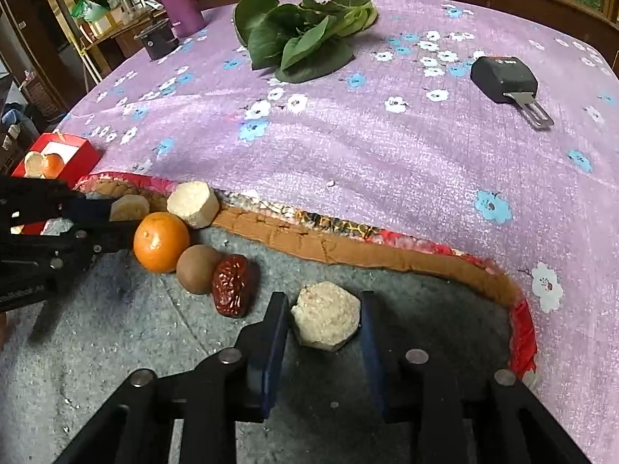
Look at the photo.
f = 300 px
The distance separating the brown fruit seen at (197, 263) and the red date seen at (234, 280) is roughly 0.020 meters.
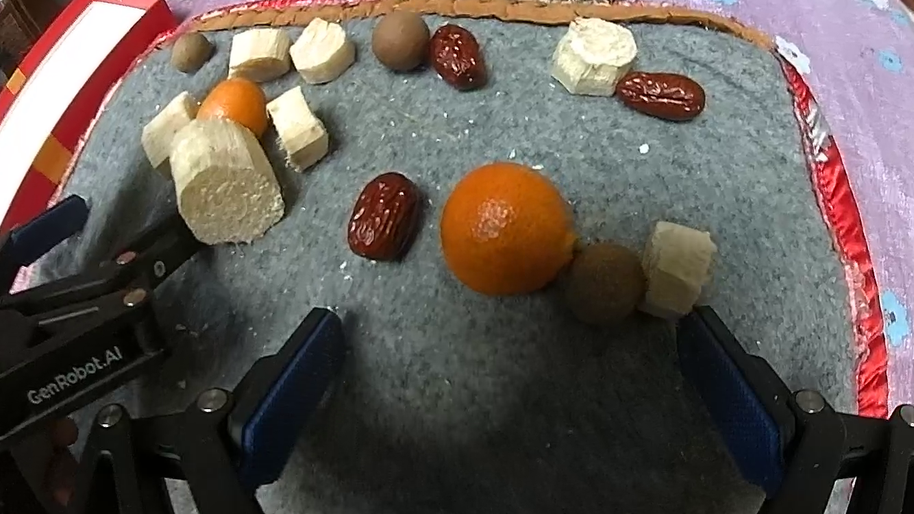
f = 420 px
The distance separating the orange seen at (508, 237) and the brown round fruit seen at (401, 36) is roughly 0.093 meters.
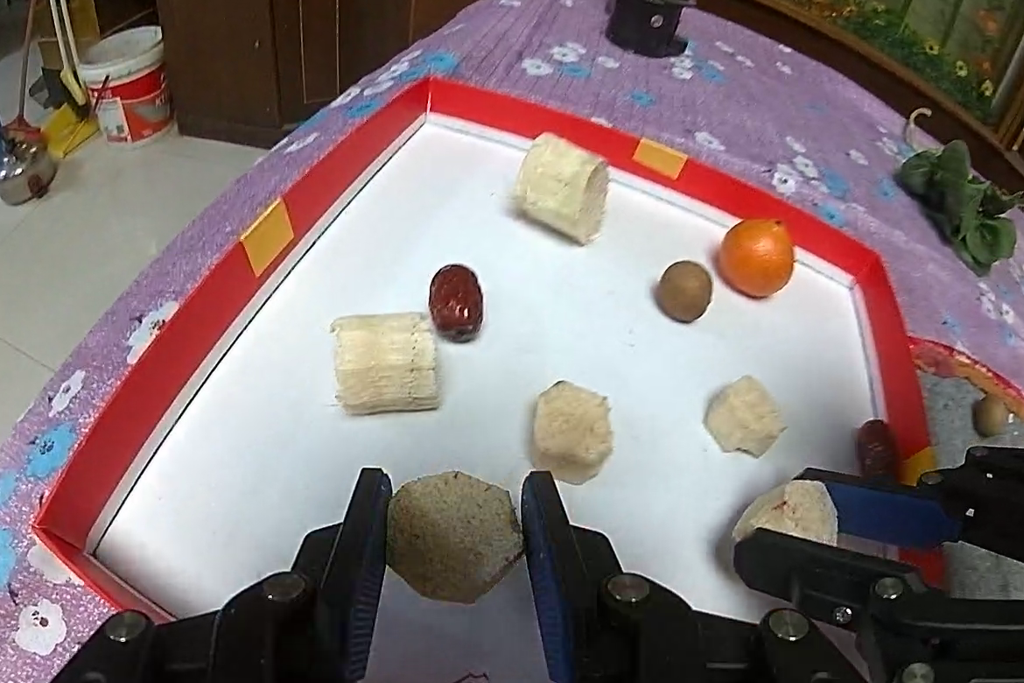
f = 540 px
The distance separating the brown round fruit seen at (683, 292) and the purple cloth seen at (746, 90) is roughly 0.338 meters.
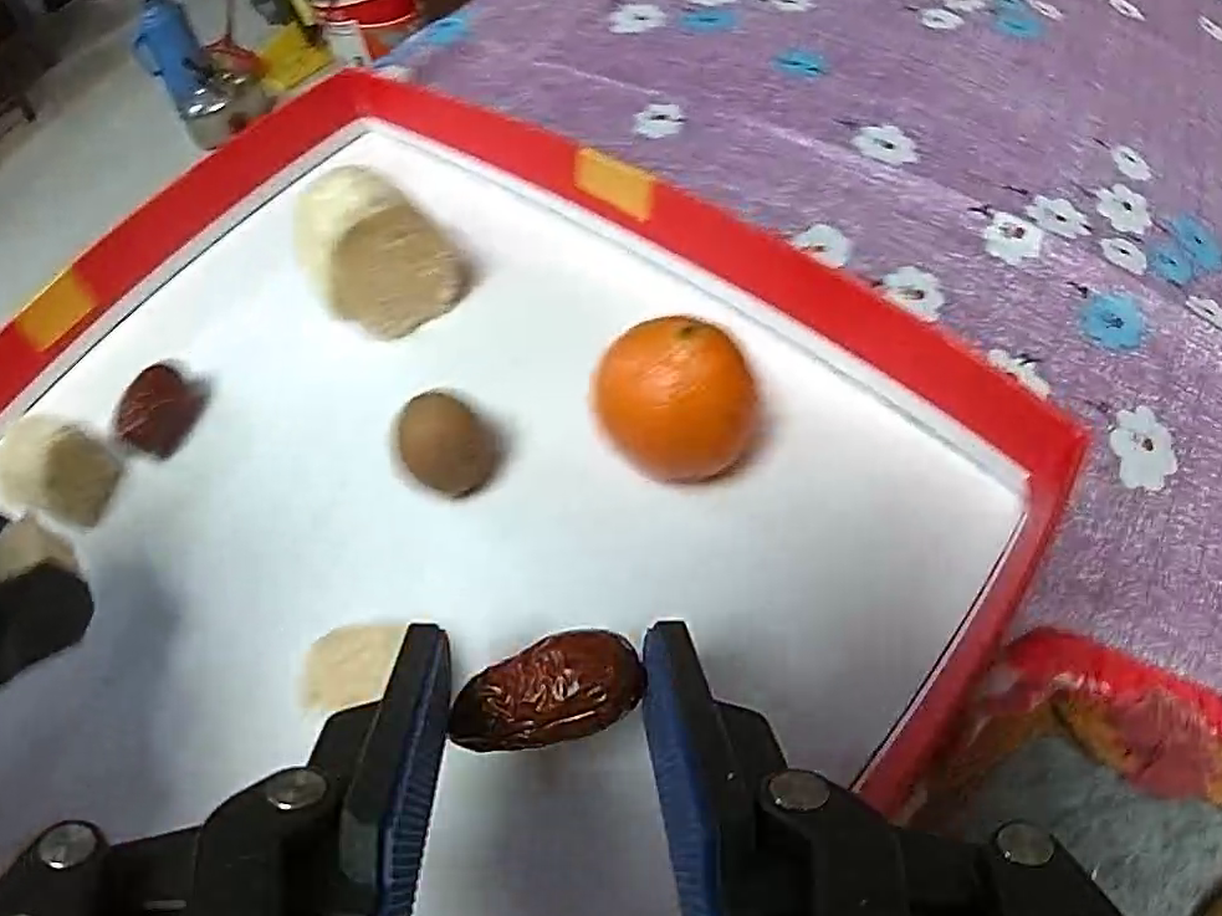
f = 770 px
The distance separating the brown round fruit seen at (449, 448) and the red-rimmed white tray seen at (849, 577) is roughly 0.088 meters.
